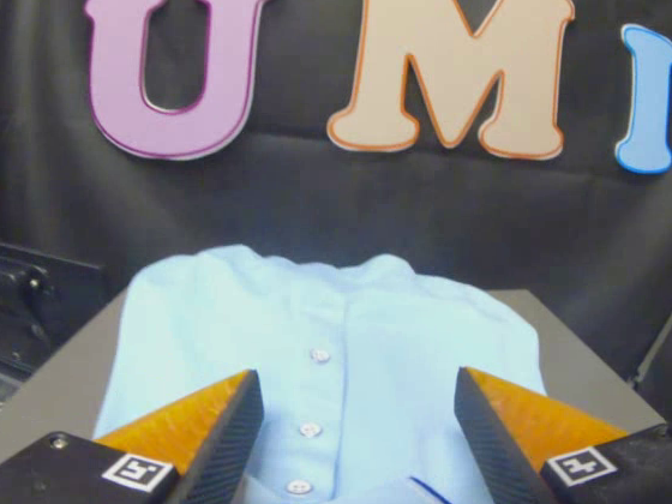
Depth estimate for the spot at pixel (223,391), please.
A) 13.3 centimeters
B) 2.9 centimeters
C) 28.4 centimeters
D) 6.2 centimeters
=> A) 13.3 centimeters
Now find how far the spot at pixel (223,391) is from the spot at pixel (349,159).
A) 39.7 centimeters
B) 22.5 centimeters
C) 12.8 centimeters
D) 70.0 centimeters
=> A) 39.7 centimeters
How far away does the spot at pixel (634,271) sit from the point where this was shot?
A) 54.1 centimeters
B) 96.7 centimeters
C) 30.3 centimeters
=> A) 54.1 centimeters
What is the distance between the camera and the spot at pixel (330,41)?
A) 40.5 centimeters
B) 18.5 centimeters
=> A) 40.5 centimeters
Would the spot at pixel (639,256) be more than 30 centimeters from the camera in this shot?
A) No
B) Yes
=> B) Yes
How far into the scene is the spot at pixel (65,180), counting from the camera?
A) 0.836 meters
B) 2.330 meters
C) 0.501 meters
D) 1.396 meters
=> C) 0.501 meters
